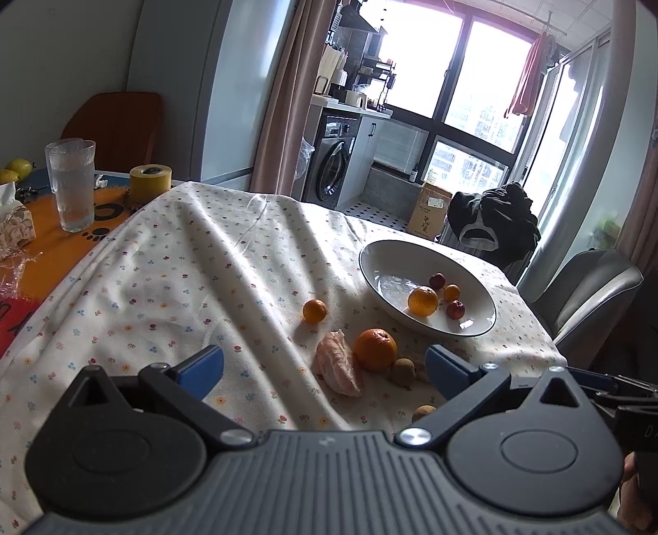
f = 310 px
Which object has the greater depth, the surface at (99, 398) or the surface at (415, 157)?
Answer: the surface at (415, 157)
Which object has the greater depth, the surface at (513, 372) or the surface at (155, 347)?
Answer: the surface at (513, 372)
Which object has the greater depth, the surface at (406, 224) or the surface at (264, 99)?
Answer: the surface at (406, 224)
